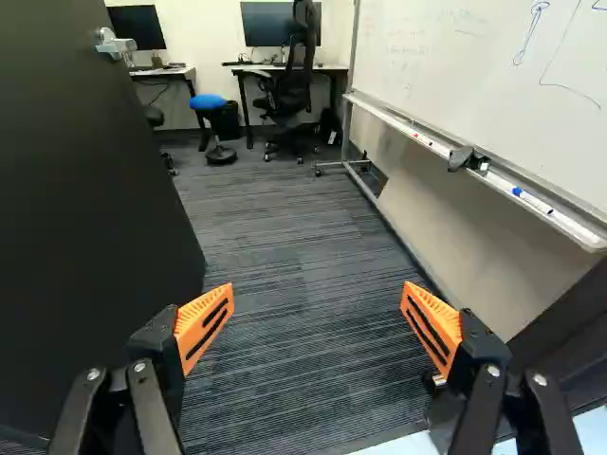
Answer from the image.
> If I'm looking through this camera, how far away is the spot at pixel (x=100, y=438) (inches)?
Somewhere near 3.5 in.
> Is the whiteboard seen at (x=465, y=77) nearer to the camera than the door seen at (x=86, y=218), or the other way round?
The closer one is the door.
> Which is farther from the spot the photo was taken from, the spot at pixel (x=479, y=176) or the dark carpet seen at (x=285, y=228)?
The dark carpet seen at (x=285, y=228) is deeper.
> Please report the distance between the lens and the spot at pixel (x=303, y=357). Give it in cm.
93.7 cm.
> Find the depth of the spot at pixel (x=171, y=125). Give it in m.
I'd estimate 2.887 m.
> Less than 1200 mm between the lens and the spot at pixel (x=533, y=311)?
yes
